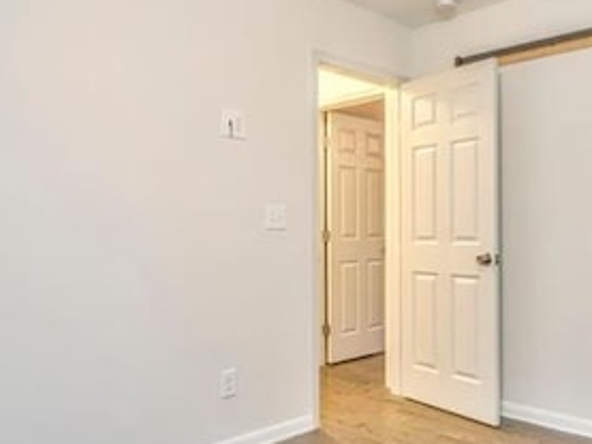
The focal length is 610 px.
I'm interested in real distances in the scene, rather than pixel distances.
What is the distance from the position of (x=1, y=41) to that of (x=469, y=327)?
8.50 feet

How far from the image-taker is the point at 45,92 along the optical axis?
246cm

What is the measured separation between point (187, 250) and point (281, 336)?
72 centimetres

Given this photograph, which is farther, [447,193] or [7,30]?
[447,193]

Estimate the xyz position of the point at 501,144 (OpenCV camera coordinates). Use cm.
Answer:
(119, -45, 338)

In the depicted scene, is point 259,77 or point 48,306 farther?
point 259,77

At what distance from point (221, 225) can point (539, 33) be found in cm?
200

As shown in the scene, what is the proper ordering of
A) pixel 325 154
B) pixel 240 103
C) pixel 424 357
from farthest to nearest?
pixel 325 154
pixel 424 357
pixel 240 103

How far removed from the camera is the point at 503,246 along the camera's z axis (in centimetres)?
338

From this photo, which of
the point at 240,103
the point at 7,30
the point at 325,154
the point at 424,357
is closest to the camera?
the point at 7,30

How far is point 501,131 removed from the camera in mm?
3381

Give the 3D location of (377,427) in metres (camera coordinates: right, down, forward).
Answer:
(0.46, 1.11, 3.31)

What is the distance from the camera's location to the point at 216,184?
295cm

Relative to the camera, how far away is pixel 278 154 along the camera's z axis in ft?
10.5

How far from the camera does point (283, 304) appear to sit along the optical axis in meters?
3.23

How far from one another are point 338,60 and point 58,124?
1.62 metres

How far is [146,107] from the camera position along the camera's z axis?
2.71 metres

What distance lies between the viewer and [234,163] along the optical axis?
3015mm

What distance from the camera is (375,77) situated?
3.67 meters

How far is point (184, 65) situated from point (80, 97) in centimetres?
51

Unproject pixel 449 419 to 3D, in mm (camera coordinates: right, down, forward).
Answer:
(879, 1109, 3384)

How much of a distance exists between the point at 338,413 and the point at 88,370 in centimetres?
156

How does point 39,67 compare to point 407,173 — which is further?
point 407,173
